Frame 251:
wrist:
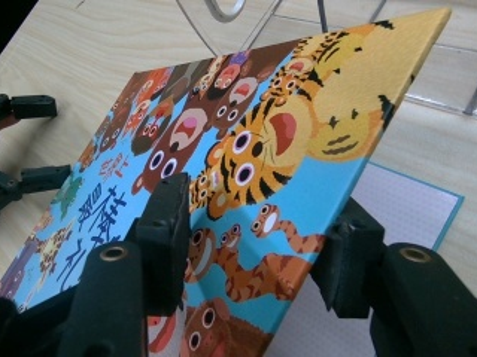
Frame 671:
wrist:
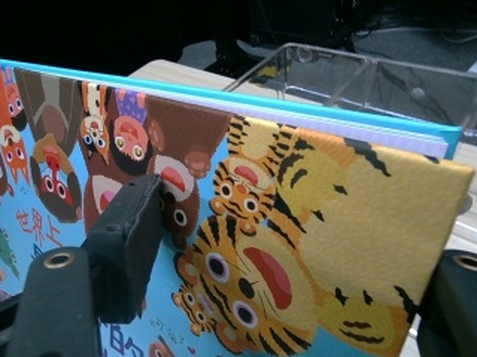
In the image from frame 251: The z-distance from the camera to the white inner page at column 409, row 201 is 18.3 cm.
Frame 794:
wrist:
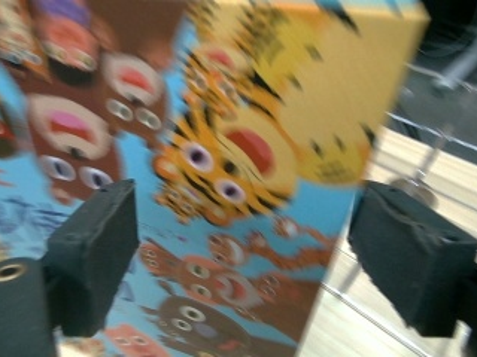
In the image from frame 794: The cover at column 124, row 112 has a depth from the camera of 10.7 cm.
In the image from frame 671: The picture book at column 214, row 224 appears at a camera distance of 8.9 cm.
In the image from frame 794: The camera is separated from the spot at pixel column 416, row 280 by 7.0 cm.
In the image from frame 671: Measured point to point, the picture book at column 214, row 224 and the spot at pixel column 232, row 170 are 1.7 cm apart.
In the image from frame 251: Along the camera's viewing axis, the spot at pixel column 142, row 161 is 18.1 cm out.
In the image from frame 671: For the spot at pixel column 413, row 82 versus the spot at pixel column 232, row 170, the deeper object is the spot at pixel column 413, row 82.
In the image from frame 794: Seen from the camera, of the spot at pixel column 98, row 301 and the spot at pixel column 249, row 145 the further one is the spot at pixel column 249, row 145.
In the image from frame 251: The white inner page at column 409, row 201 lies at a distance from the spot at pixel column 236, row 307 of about 14.1 cm.
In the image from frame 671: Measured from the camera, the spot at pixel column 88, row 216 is 14.0 cm away.
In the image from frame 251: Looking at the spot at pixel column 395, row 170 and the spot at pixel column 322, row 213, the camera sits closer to the spot at pixel column 322, row 213.
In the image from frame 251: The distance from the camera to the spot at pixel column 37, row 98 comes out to 31.7 cm.
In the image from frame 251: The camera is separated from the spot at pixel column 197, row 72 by 18.7 cm.
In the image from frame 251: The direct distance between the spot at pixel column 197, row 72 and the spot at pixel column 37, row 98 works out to 22.5 cm.
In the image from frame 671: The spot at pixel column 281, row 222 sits 7.7 cm from the camera.
